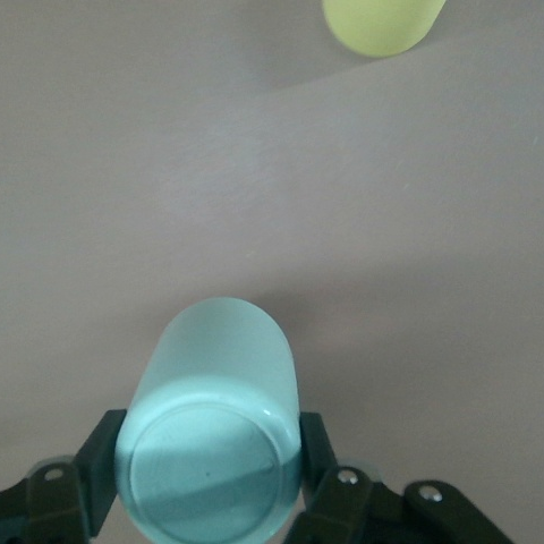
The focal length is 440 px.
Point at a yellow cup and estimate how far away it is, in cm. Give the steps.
Pixel: (384, 20)
Endpoints: (329, 28), (430, 28)
Span in the image = 430 − 329 = 101 px
True span ≈ 6.1 cm
Depth = focal length × true span ÷ span in the image = 440 × 6.1 ÷ 101 = 26.6 cm
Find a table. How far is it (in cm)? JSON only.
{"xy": [209, 204], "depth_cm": 29.9}
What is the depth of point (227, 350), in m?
0.147
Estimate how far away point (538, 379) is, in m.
0.301
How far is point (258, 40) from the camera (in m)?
0.287
